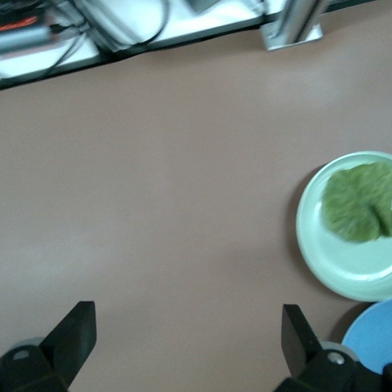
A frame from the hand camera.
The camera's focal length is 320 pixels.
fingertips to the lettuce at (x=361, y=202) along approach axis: 10.8 inches
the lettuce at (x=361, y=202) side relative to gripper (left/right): right
